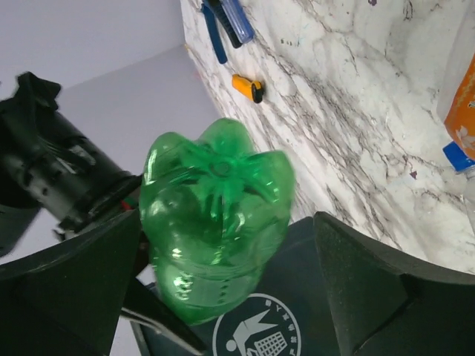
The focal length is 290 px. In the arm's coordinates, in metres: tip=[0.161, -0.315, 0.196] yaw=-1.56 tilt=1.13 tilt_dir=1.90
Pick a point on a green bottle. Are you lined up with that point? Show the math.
Green bottle: pixel (217, 198)
Where the gripper would land if lowered straight down: right of the picture
Gap right in the picture ~ 0.002 m
Gap up in the picture ~ 0.039 m
Picture right, in the arm's axes = (cos(yaw), sin(yaw)) = (cos(-1.56), sin(-1.56)) = (0.011, -1.000)
Picture up, in the arm's axes = (-sin(yaw), cos(yaw)) = (1.000, 0.011)
Move = gap right * picture right + gap up * picture up = 0.002 * (0.011, -1.000) + 0.039 * (1.000, 0.011) = (0.039, -0.002) m
New position = tip + move = (0.161, -0.315) + (0.039, -0.002) = (0.200, -0.317) m
Length of the move = sqrt(0.039**2 + (-0.002)**2) = 0.039 m
Lined up (within 0.02 m)? 0.039 >= 0.02, so no
